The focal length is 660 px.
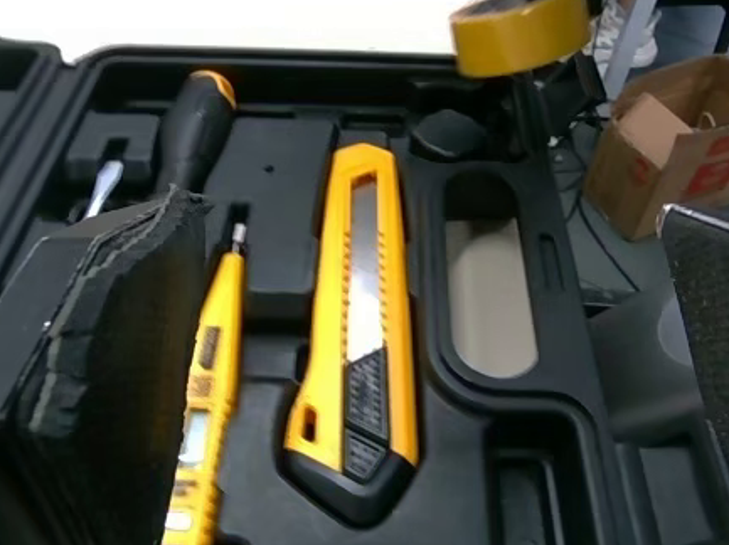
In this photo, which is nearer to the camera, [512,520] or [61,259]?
[61,259]

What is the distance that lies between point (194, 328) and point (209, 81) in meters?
0.196

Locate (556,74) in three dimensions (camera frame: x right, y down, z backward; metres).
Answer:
(0.073, -0.075, -0.245)

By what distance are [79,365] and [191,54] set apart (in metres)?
0.238

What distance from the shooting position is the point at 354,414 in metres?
0.182

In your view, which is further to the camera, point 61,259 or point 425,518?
point 425,518

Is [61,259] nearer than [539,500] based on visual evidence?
Yes

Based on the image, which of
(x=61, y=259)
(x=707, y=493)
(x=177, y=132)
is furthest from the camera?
(x=177, y=132)

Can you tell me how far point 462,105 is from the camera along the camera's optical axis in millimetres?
273

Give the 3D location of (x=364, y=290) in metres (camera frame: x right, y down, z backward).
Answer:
(0.000, 0.005, -0.210)

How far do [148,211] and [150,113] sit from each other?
0.208 m

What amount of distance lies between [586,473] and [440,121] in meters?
0.148

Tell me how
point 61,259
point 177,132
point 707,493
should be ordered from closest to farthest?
1. point 61,259
2. point 707,493
3. point 177,132

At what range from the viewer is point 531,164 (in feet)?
0.773

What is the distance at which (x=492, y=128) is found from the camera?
0.262 meters

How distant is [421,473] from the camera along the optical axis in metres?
0.174

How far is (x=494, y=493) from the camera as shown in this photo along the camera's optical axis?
0.567 ft

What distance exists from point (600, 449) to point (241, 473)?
0.309 feet

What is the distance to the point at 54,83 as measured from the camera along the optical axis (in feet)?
0.866

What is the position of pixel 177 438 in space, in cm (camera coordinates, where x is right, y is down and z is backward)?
(-2.3, 2.1, -8.3)

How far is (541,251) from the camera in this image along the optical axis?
211 mm

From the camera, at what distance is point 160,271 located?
77mm

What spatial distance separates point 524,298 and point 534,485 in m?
0.060
